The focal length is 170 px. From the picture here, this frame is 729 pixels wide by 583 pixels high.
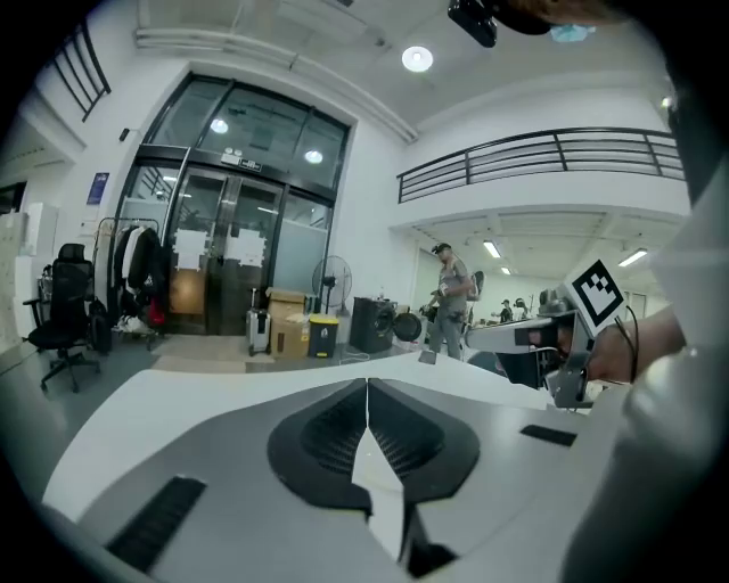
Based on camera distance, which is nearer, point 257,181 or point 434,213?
point 257,181

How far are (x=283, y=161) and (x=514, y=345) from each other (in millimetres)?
3664

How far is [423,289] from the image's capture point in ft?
14.593

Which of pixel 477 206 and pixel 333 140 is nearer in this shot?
pixel 477 206

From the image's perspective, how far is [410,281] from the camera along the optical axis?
13.503ft

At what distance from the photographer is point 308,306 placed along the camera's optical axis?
10.219 ft

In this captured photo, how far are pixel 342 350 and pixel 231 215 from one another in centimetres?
267.6

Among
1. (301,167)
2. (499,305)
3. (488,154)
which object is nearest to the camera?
(488,154)

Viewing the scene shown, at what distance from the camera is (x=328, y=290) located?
2.638 m

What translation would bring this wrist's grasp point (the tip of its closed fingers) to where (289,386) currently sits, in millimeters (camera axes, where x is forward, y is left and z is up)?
(307, 210, -200)

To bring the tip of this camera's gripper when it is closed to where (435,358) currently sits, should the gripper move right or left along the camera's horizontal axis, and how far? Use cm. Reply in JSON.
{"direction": "right", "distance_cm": 32.8}

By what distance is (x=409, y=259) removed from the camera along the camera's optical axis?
4012 millimetres

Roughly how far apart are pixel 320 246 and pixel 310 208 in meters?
0.711

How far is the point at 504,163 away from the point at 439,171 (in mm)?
1233

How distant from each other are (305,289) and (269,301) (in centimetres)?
79.1

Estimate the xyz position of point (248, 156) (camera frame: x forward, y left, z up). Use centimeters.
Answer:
(205.8, 188.6, 226.9)

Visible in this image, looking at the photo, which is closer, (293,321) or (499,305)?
(293,321)

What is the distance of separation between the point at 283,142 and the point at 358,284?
3010 mm

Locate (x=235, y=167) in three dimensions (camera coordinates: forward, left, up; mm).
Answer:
(1883, 1939, 1912)

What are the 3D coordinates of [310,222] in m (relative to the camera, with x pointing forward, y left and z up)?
(2.877, 0.955, 1.286)

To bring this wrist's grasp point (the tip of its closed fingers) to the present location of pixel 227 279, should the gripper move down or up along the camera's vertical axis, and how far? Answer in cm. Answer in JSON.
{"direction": "up", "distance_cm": 27.2}

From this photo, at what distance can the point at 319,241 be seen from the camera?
9.940 feet

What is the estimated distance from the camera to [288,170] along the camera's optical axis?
2.508 metres

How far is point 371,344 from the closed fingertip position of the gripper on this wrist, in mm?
2698

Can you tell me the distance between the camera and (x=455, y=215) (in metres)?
2.518

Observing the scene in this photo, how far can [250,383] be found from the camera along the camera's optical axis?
0.382 m

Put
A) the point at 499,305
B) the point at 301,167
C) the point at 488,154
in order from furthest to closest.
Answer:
the point at 499,305
the point at 301,167
the point at 488,154
